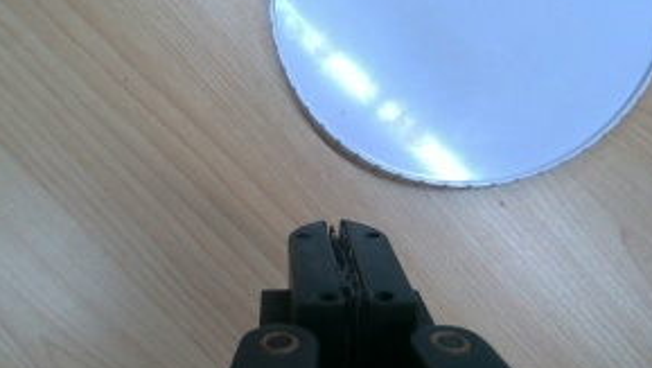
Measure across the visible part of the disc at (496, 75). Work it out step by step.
True size ~ 15.2 cm
Opposite edges: (287, 75), (650, 75)
Size in the image = 650 - 287 = 363 px
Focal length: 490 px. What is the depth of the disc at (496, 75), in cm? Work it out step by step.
Distance from the camera = focal length * true size / size in the image = 490 * 15.2 / 363 = 20.5 cm
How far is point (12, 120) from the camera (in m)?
0.241
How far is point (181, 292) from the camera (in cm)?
23.8
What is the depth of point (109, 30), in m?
0.234
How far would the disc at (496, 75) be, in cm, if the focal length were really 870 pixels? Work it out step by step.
Distance from the camera = focal length * true size / size in the image = 870 * 15.2 / 363 = 36.4 cm
